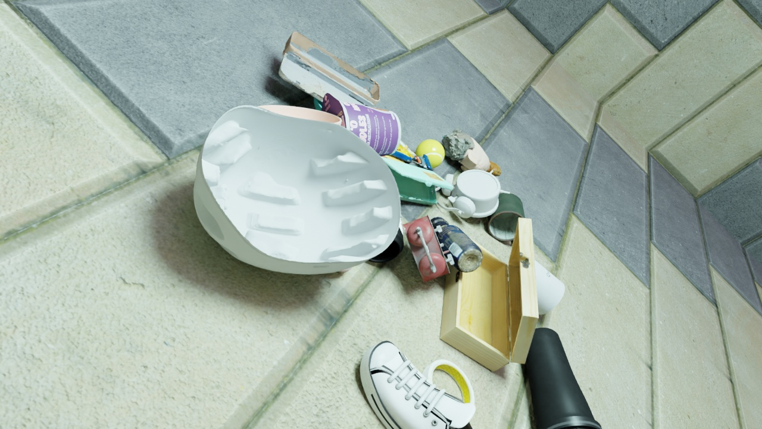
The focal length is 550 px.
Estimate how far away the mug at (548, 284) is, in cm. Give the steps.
Edge pixels: (536, 261), (541, 315)
Real size ≈ 11.4 cm
Size in pixels = √((541 − 536)² + (315 − 261)²) = 54 px
Distance from the camera = focal length × real size ÷ size in pixels = 550 × 11.4 ÷ 54 = 116.1 cm
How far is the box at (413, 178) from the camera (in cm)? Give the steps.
Edge pixels: (384, 161), (452, 184)
Real size ≈ 14.1 cm
Size in pixels = √((452 − 384)² + (184 − 161)²) = 72 px
Distance from the camera = focal length × real size ÷ size in pixels = 550 × 14.1 ÷ 72 = 107.7 cm
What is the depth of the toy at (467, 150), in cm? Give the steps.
Edge pixels: (446, 134), (497, 176)
Real size ≈ 16.0 cm
Size in pixels = √((497 − 446)² + (176 − 134)²) = 66 px
Distance from the camera = focal length × real size ÷ size in pixels = 550 × 16.0 ÷ 66 = 133.3 cm
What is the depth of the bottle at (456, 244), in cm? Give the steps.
Edge pixels: (430, 219), (479, 266)
Real size ≈ 12.6 cm
Size in pixels = √((479 − 430)² + (266 − 219)²) = 68 px
Distance from the camera = focal length × real size ÷ size in pixels = 550 × 12.6 ÷ 68 = 101.9 cm
